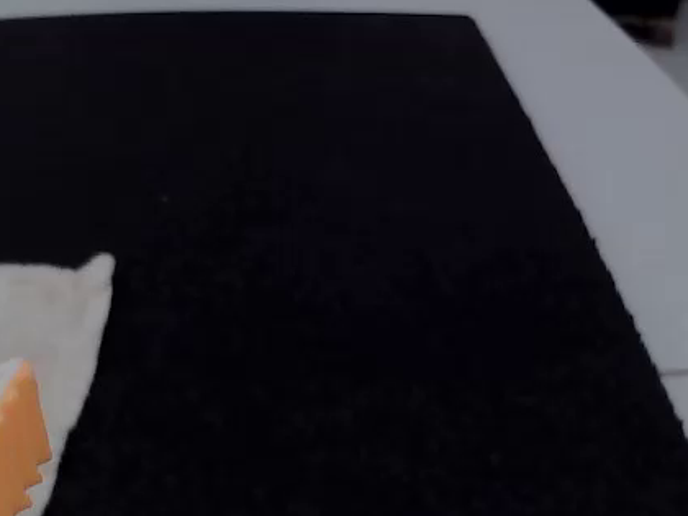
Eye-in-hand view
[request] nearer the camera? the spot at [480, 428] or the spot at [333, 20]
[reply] The spot at [480, 428]
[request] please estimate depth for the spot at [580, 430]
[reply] 37.8 cm
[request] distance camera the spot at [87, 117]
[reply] 62.1 cm
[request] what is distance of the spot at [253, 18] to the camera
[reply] 81.5 cm
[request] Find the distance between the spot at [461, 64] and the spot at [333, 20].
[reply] 14.7 cm
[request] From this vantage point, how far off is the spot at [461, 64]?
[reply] 74.2 cm
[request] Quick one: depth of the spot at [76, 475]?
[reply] 34.1 cm
